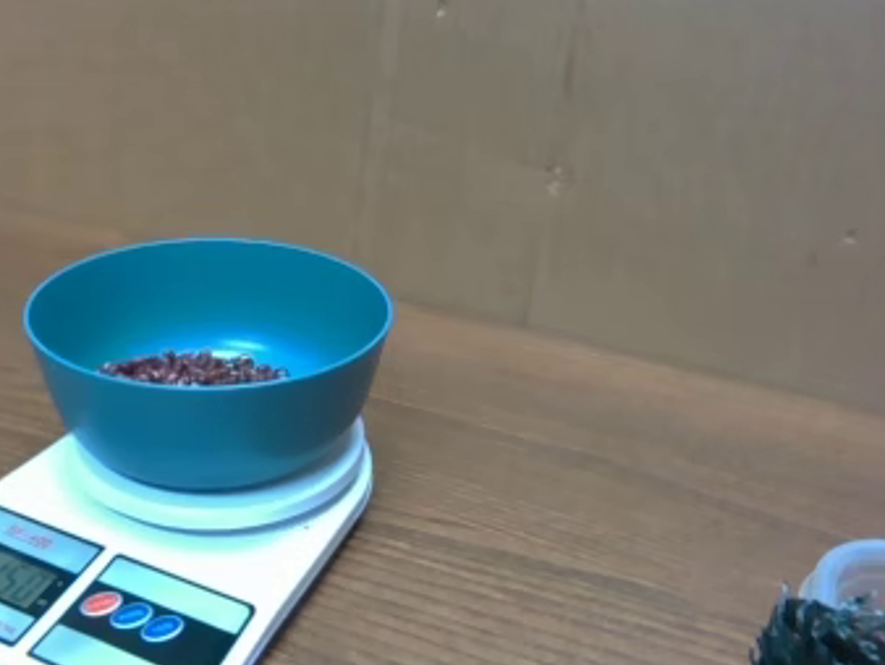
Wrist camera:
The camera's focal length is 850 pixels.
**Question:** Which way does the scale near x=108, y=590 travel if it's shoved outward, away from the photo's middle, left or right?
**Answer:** left

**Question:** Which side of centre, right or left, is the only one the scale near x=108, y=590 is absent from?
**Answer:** right

